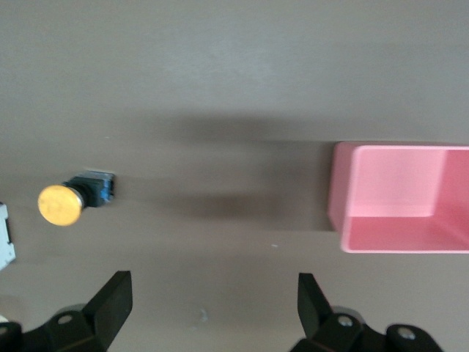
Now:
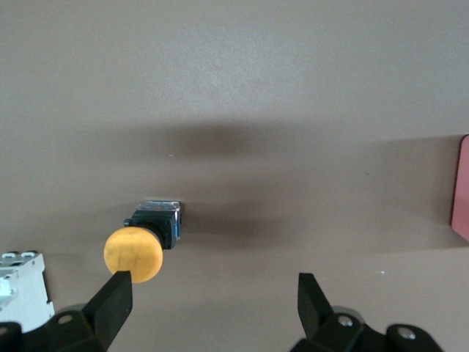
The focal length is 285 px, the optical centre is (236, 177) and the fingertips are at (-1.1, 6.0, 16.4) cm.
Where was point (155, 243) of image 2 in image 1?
[75, 198]
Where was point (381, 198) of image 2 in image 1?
[273, 185]
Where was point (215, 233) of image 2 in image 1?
[139, 201]
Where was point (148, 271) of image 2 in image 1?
[68, 217]
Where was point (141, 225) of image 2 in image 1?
[72, 186]
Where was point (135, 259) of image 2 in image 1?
[59, 208]
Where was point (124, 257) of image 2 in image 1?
[52, 205]
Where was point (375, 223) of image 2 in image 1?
[268, 205]
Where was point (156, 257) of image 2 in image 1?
[74, 208]
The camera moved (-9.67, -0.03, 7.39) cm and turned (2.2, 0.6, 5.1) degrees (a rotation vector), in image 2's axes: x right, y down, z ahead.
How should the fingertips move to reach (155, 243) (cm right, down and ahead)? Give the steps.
In image 1: (75, 198)
Lens distortion: small
Corrected for the turn = (75, 198) rotated by (-2.2, -0.6, -5.1) degrees = (73, 224)
Disparity in x = 73 - 155 = -82 px
Pixels from centre = 73 - 236 = -163 px
Depth = (focal length · move right - pixels from centre · move ahead) / disparity = (285 · (-9.67) - (-163) · 7.39) / (-82) = (-2755.95 - (-1204.57)) / (-82) = -1551.38 / (-82) = 18.9 cm
Right of the camera = (x - centre x) · depth / focal length = (155 - 236) · 18.9 / 285 = -5.4 cm
Down from the camera = (y - centre y) · depth / focal length = (243 - 177) · 18.9 / 285 = 4.4 cm
From the fingertips = (right, down, depth) - fingertips = (-5.4, 4.4, 18.9) - (-1.1, 6.0, 16.4) = (-4.3, -1.6, 2.5) cm
Between the fingers? no
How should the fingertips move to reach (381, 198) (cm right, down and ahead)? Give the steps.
In image 1: (273, 185)
Lens distortion: small
Corrected for the turn = (273, 185) rotated by (-2.2, -0.6, -5.1) degrees = (271, 193)
Disparity in x = 271 - 381 = -110 px
Pixels from centre = 271 - 236 = 35 px
Depth = (focal length · move right - pixels from centre · move ahead) / disparity = (285 · (-9.67) - 35 · 7.39) / (-110) = (-2755.95 - 258.65) / (-110) = -3014.6 / (-110) = 27.4 cm
Right of the camera = (x - centre x) · depth / focal length = (381 - 236) · 27.4 / 285 = 13.9 cm
Down from the camera = (y - centre y) · depth / focal length = (198 - 177) · 27.4 / 285 = 2.0 cm
From the fingertips = (right, down, depth) - fingertips = (13.9, 2.0, 27.4) - (-1.1, 6.0, 16.4) = (15.0, -4.0, 11.0) cm
Between the fingers? no
